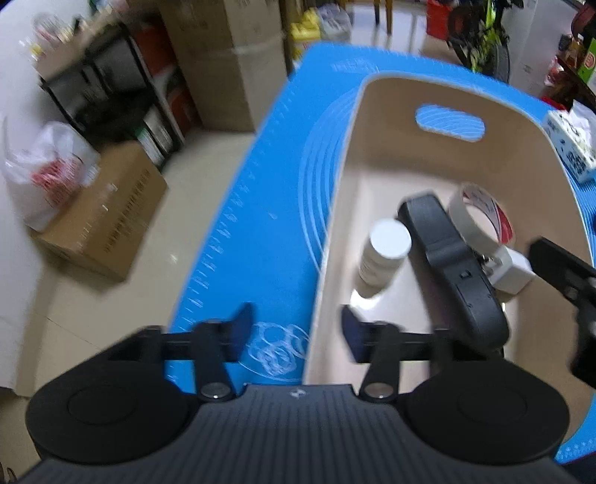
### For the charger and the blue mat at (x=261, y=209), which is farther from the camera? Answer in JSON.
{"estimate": "blue mat"}

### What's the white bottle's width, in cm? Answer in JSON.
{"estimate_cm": 3.2}

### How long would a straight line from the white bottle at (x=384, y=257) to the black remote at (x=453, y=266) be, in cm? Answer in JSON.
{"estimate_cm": 7.4}

